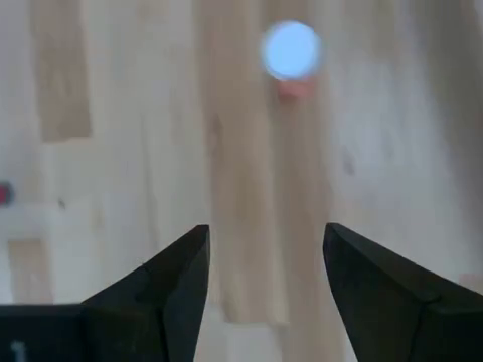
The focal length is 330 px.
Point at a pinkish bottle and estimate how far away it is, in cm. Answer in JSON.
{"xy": [292, 50], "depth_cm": 15.7}
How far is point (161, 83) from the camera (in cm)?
23.5
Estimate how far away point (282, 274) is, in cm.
22.2
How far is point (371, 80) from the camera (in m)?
0.207
